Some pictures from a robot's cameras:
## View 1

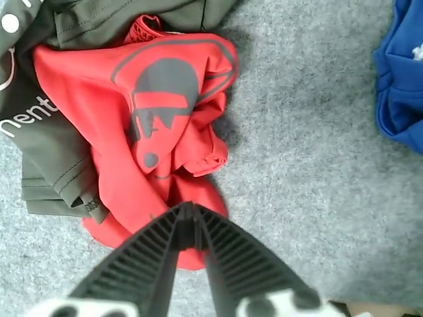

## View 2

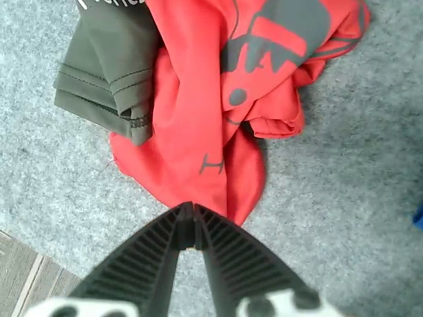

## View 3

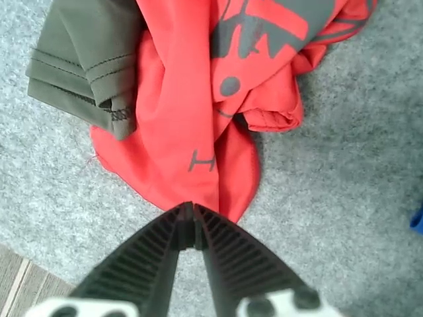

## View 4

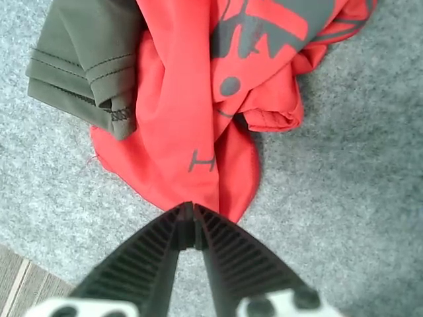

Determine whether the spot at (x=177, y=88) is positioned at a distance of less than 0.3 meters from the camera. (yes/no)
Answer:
yes
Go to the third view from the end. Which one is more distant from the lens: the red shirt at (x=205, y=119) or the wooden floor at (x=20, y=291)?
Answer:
the wooden floor
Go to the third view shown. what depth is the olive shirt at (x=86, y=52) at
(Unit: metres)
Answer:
~0.154 meters
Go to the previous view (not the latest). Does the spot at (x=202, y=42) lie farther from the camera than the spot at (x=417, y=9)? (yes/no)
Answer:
no
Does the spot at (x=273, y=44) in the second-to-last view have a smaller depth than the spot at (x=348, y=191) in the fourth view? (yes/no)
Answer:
yes
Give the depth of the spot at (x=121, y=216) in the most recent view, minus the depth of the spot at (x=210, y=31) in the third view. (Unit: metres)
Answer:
0.081 meters
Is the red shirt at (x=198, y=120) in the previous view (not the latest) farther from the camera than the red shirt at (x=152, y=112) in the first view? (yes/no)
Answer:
no
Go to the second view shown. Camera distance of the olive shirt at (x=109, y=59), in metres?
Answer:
~0.175 meters
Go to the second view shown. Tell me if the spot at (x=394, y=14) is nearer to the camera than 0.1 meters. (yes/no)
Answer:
no
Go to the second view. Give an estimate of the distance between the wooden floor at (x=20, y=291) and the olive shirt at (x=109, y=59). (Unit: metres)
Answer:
~1.269 meters
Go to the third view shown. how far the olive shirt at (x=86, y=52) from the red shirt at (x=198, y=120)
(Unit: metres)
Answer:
~0.067 meters
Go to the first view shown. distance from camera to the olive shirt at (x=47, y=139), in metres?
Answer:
~0.208 meters
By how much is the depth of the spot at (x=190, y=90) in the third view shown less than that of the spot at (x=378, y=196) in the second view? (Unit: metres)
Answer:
0.071 meters
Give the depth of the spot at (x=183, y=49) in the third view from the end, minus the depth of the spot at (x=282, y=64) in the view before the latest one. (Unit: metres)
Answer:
0.026 meters
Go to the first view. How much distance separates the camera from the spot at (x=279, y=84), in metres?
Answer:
~0.223 meters
